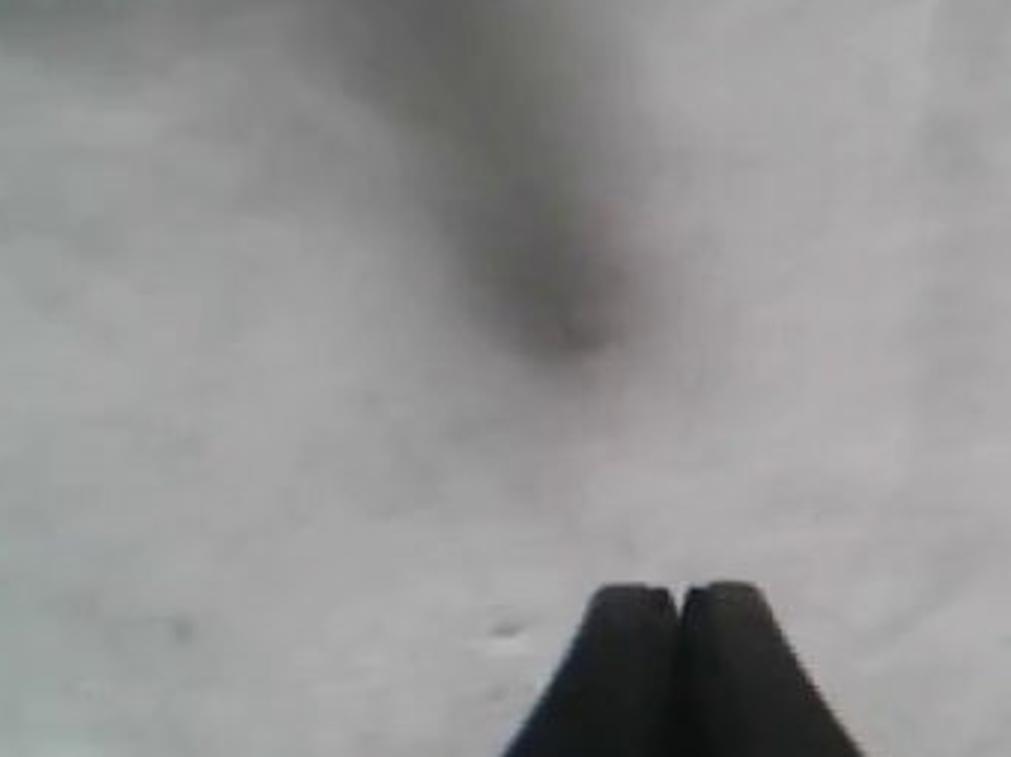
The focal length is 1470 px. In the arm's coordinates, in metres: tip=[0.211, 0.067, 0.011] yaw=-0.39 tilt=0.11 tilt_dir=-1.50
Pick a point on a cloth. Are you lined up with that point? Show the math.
Cloth: at (952, 135)
Spot straight below the gripper: (652, 526)
Offset right in the image ≈ 0.025 m
Offset up in the image ≈ 0.038 m
Image right, in the arm's axes = (cos(yaw), sin(yaw)) = (cos(-0.39), sin(-0.39)) = (0.925, -0.380)
Image up, in the arm's axes = (-sin(yaw), cos(yaw)) = (0.380, 0.925)
Move = offset right · image right + offset up · image up = 0.025 · (0.925, -0.380) + 0.038 · (0.380, 0.925) = (0.038, 0.026) m
New position = tip + move = (0.211, 0.067) + (0.038, 0.026) = (0.249, 0.093) m
Length of the move = √(0.038² + 0.026²) = 0.046 m
Lined up (within 0.02 m)? 0.046 ≥ 0.02, so no
